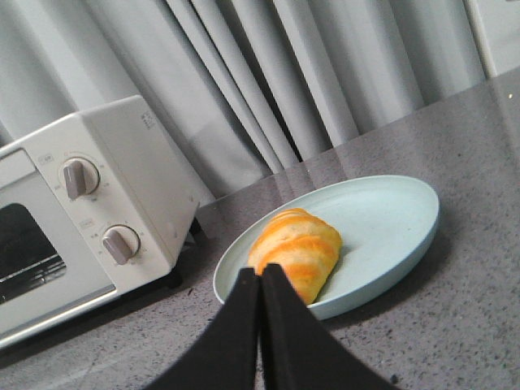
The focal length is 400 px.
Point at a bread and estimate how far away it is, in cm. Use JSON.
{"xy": [296, 254], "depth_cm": 30.0}
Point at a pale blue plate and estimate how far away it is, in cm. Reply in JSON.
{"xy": [390, 220], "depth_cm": 35.0}
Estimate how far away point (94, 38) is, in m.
0.635
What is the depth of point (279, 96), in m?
0.643
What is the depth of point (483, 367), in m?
0.190
